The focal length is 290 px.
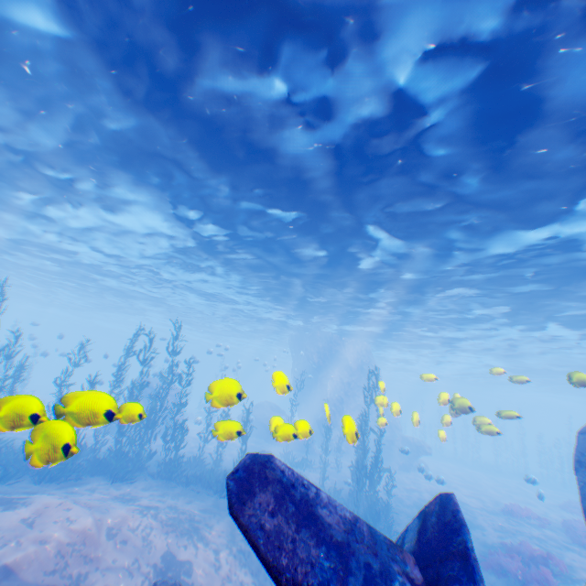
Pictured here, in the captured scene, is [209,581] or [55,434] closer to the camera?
[55,434]

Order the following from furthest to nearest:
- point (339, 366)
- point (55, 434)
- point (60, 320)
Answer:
1. point (60, 320)
2. point (339, 366)
3. point (55, 434)

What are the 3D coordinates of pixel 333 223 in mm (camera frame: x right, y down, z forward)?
(1843, -3126, 13250)

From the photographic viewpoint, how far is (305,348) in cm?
3372

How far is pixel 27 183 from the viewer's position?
14.3 meters

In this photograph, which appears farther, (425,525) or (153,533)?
(153,533)

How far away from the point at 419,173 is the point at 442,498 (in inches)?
355

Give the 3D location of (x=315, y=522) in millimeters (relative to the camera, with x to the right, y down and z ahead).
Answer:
(247, 2527, 3229)

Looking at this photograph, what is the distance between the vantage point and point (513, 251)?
1298 cm

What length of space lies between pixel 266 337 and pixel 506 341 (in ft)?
99.2

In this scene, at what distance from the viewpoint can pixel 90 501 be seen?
988 cm

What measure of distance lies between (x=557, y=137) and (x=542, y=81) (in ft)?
6.30

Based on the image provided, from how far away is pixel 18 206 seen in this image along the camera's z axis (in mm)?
16781

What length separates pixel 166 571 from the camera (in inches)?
355

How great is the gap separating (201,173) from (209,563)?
14.0 metres

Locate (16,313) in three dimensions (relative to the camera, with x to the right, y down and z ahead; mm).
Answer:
(-69658, 5181, 73688)

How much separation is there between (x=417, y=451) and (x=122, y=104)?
34.1m

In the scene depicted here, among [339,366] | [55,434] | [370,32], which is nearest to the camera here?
[55,434]

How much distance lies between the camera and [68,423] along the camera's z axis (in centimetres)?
354

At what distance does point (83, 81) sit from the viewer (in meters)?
8.47

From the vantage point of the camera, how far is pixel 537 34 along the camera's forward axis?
583cm

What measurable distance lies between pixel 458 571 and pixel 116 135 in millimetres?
13722

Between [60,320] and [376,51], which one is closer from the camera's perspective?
[376,51]
